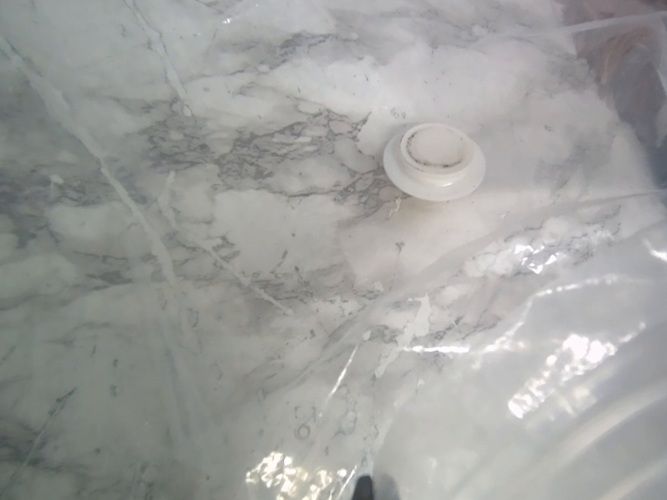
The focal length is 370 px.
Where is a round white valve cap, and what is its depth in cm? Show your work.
Position in the image: (434, 160)
Endpoints: (434, 123), (434, 200)
Size in pixels = 200 − 123 = 77 px
Actual size ≈ 4.4 cm
Depth = focal length × actual size ÷ size in pixels = 370 × 4.4 ÷ 77 = 21.1 cm
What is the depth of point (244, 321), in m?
0.151
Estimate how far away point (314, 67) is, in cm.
20.7
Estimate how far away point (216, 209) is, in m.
0.162
